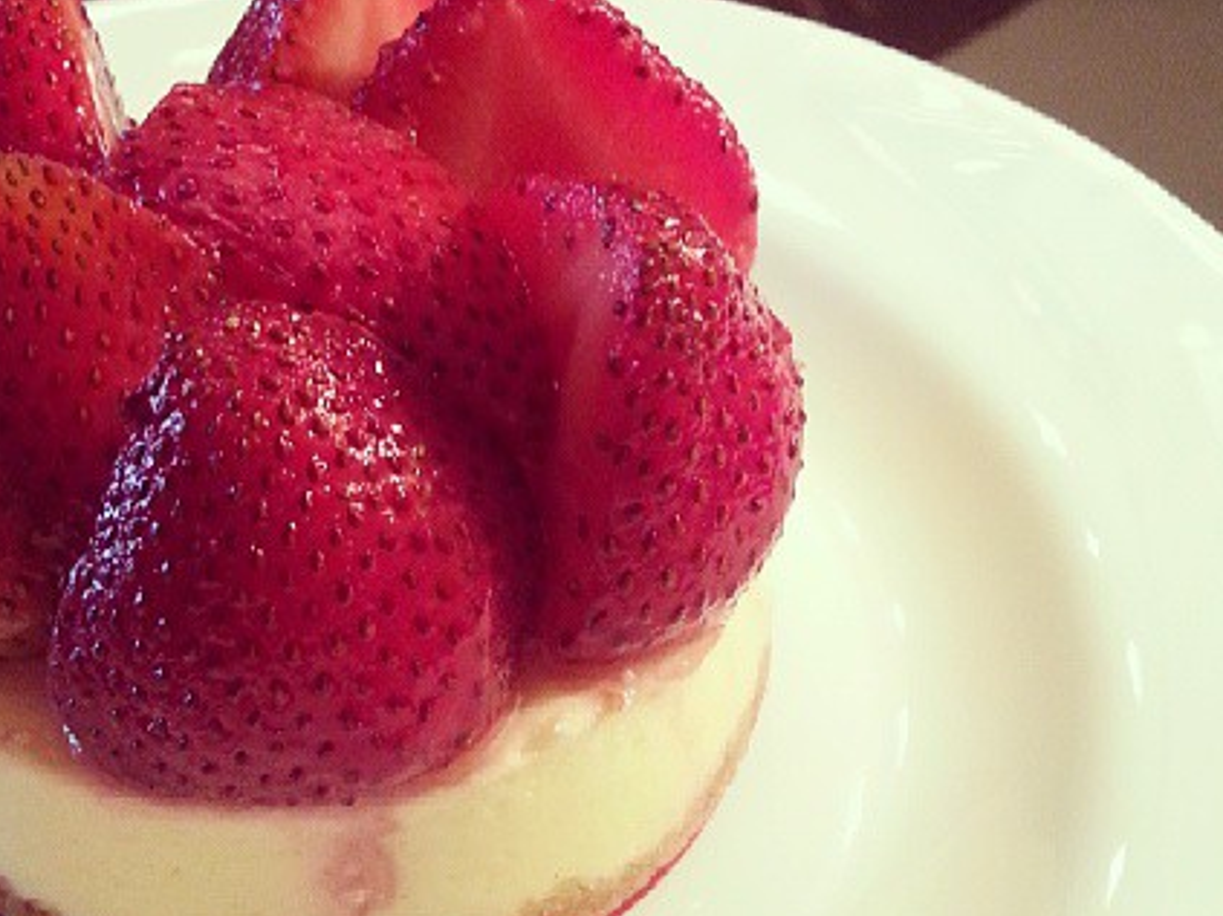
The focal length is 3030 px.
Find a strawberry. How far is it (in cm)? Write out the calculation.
Position in the image: (287, 573)
Opposite edges: (224, 798), (357, 330)
Size in pixels = sqrt((357 - 224)**2 + (798 - 330)**2) = 487 px
Actual size ~ 3.7 cm
Depth = focal length * actual size / size in pixels = 3030 * 3.7 / 487 = 23.0 cm
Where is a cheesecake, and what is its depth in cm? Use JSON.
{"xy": [325, 865], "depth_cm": 25.2}
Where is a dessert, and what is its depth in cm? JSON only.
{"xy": [307, 478], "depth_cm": 22.5}
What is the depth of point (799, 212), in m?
0.322
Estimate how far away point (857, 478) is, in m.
0.301
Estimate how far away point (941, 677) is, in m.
0.279
